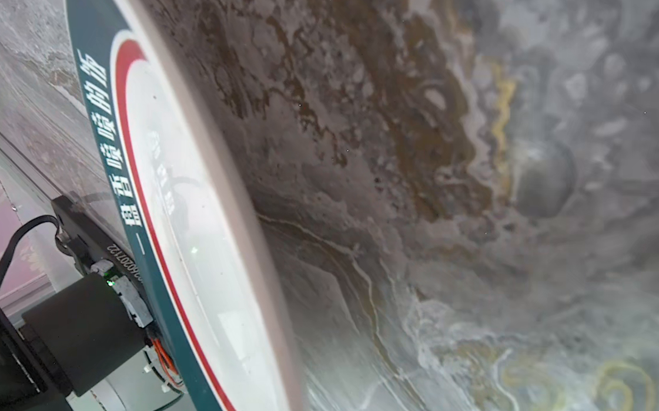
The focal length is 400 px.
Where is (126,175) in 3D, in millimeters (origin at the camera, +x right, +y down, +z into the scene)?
(-88, -12, 167)

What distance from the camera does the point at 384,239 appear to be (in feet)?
0.356

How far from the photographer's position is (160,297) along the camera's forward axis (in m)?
0.193

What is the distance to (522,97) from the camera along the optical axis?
74mm

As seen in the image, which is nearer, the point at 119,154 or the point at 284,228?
the point at 284,228

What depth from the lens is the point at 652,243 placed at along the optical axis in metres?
0.071

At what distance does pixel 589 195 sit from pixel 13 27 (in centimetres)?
27.1

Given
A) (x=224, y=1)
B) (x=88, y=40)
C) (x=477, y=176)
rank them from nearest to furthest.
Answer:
(x=477, y=176) < (x=224, y=1) < (x=88, y=40)

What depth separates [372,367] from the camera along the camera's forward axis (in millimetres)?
138

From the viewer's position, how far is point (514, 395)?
103 millimetres

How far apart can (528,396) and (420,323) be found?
1.22 inches

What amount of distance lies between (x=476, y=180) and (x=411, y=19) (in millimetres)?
33

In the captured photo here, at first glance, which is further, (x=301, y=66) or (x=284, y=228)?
(x=284, y=228)

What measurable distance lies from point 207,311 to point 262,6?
0.111 metres

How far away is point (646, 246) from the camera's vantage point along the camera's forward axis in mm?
71

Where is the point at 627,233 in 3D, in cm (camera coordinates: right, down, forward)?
(5.2, 0.5, 7.2)

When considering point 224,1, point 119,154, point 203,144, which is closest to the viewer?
point 203,144

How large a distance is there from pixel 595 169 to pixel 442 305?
48 mm

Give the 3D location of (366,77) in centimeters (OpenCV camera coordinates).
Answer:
(0.8, -2.6, 9.2)

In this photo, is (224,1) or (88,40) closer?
(224,1)

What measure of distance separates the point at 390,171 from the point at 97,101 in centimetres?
12.2

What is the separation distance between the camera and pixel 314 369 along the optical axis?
16.6 cm

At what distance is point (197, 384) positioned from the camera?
0.596 ft
